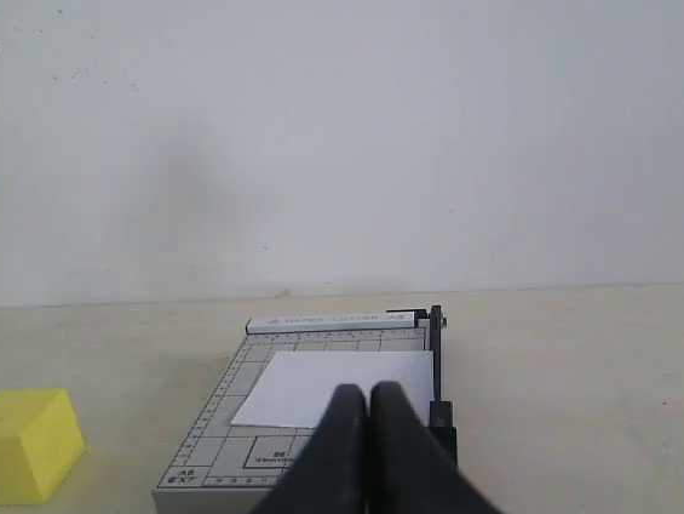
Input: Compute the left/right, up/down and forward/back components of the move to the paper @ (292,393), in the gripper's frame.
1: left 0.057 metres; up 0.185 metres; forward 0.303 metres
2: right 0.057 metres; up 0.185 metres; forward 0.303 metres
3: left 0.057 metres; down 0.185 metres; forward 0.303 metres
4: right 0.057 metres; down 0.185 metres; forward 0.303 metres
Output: 3
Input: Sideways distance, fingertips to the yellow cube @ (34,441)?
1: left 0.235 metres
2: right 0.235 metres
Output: 1
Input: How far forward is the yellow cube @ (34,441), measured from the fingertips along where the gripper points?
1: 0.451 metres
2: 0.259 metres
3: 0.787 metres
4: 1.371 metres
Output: 2
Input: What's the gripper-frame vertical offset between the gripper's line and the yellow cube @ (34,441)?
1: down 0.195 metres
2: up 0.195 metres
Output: 1
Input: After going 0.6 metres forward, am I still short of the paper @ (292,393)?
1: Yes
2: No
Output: 2
